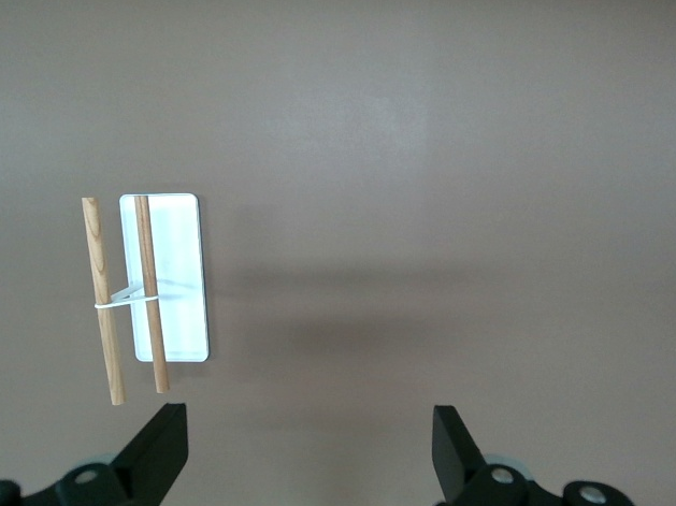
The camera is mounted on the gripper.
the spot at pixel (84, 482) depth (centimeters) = 10.0
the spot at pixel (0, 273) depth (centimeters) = 59.6
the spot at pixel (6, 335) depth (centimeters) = 61.1
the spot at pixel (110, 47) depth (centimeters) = 54.0
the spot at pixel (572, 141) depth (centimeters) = 53.5
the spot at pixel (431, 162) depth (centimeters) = 54.7
